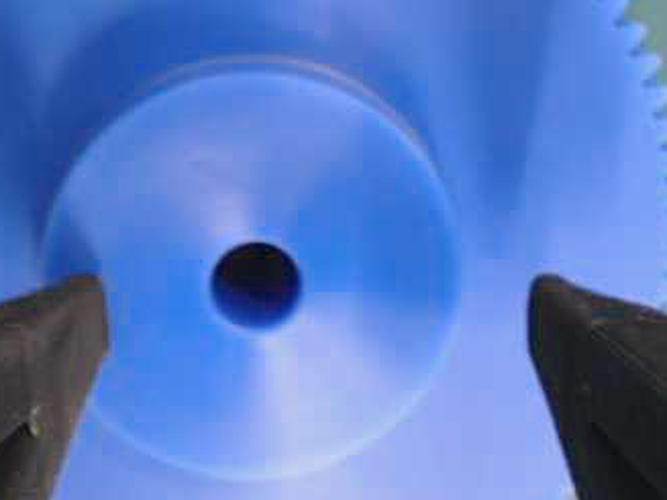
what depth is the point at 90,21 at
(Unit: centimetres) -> 15.9 centimetres.
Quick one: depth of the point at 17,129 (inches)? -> 6.4 inches.
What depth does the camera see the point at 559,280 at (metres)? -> 0.157 metres.
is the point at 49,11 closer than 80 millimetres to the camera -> No.
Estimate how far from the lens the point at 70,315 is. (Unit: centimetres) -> 15.3 centimetres.
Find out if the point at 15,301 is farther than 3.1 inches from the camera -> Yes.
